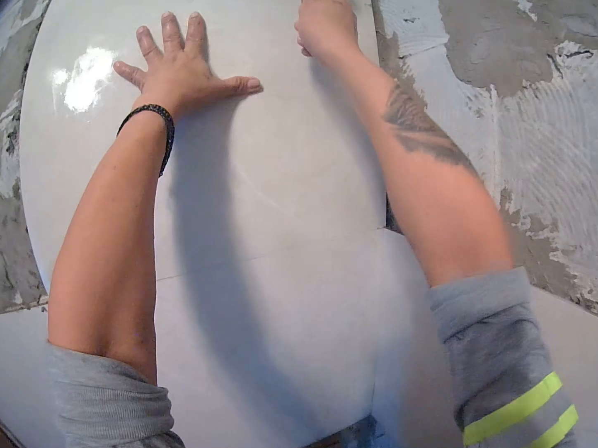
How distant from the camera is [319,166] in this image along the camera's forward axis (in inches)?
15.18

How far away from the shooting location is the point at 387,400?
1.868 ft

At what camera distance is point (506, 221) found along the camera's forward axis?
0.23 m

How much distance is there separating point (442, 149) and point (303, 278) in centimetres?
30.2

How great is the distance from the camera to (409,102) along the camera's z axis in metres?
0.19

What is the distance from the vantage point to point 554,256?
17.0 cm

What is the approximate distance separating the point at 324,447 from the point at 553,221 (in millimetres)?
850

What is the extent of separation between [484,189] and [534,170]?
0.12 meters

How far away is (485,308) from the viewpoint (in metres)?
0.13

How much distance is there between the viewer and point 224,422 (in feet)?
1.27

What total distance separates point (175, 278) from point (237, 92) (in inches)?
9.94

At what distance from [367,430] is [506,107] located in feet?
3.14

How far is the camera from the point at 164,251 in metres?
0.29

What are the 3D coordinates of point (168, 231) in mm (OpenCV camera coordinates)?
(-164, 7, 292)

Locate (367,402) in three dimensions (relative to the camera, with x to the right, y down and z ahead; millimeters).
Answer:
(187, 516, 587)

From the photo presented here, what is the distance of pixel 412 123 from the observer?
18.5cm

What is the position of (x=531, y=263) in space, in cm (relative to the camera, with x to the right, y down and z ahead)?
(26.5, 4.2, 19.8)
